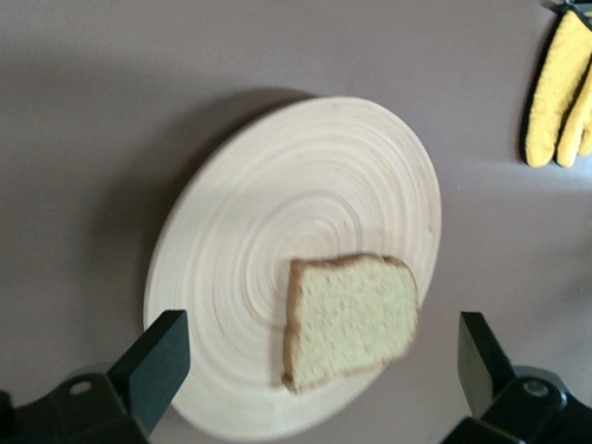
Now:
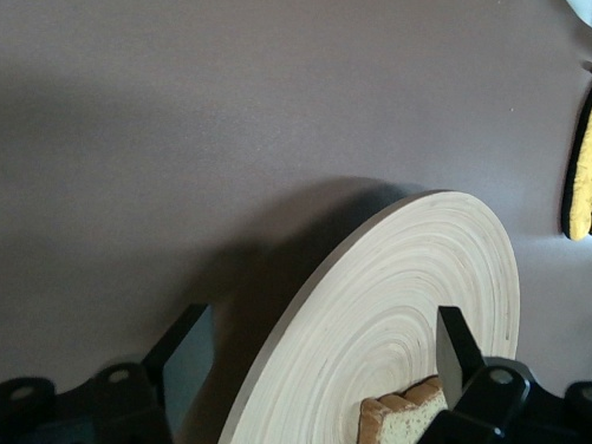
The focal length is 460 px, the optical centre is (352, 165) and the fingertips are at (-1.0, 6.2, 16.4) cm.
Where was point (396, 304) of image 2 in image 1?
[317, 187]
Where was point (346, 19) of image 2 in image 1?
out of view
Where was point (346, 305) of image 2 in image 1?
[265, 178]
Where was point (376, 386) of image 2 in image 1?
[305, 250]
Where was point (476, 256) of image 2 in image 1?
[393, 158]
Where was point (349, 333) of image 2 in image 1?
[272, 202]
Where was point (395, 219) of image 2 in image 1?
[297, 113]
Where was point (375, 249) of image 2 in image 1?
[284, 137]
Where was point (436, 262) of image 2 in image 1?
[353, 158]
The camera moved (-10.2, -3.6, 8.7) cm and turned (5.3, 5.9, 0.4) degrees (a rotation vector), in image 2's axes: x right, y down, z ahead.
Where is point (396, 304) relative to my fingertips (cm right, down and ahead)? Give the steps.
In image 1: (317, 187)
Lens distortion: small
Without the rotation = (317, 187) rotated by (-5.3, -5.9, -0.4) degrees = (269, 231)
Shift in x = 269 - 396 = -127 px
Pixels from centre = 269 - 352 = -83 px
Depth = (focal length · move right - pixels from centre · move ahead) / shift = (460 · (-10.2) - (-83) · 8.7) / (-127) = (-4692 - (-722.1)) / (-127) = -3969.9 / (-127) = 31.3 cm
Right of the camera = (x - centre x) · depth / focal length = (396 - 352) · 31.3 / 460 = 3.0 cm
Down from the camera = (y - centre y) · depth / focal length = (304 - 165) · 31.3 / 460 = 9.5 cm
Offset = (right, down, depth) - fingertips = (3.0, 9.5, 31.3) - (-1.0, 6.2, 16.4) = (4.0, 3.3, 14.9) cm
Between the fingers? no
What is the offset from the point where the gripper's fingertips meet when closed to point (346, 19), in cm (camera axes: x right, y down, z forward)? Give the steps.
In image 1: out of view, so can't triangulate
Depth ≈ 26.8 cm
Right of the camera = (x - centre x) · depth / focal length = (346 - 352) · 26.8 / 460 = -0.3 cm
Down from the camera = (y - centre y) · depth / focal length = (19 - 165) · 26.8 / 460 = -8.5 cm
Offset = (right, down, depth) - fingertips = (-0.3, -8.5, 26.8) - (-1.0, 6.2, 16.4) = (0.7, -14.7, 10.4) cm
Between the fingers? no
